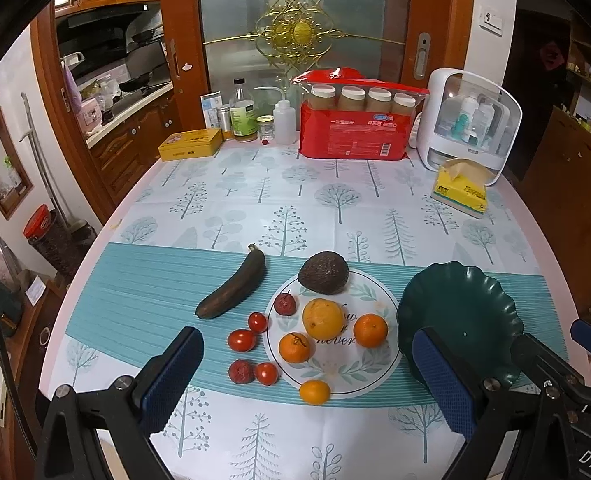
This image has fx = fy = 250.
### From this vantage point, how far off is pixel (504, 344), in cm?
26.7cm.

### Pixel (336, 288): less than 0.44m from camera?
Yes.

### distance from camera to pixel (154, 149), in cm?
158.9cm.

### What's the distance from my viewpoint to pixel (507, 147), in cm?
46.1cm.

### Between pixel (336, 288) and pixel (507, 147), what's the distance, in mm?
608mm.

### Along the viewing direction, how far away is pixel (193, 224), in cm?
47.4cm.

